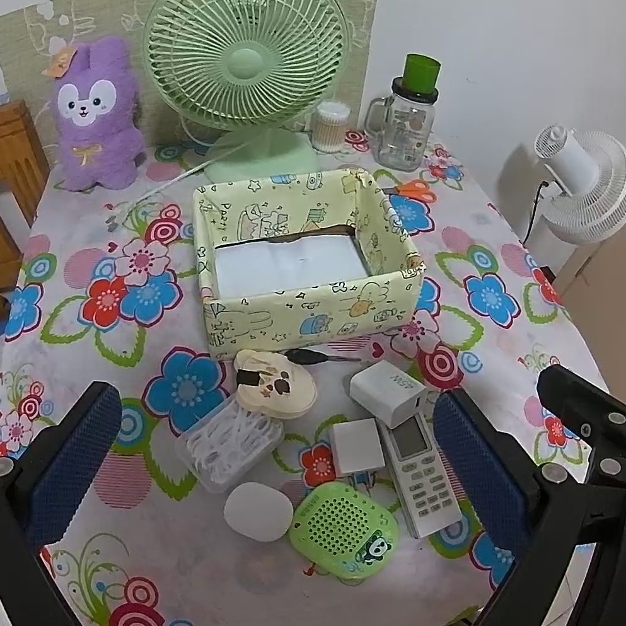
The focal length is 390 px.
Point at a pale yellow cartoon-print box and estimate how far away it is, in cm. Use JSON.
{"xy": [287, 203], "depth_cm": 41.7}
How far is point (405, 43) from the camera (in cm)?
55.2
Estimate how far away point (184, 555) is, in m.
0.250
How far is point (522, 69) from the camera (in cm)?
61.1
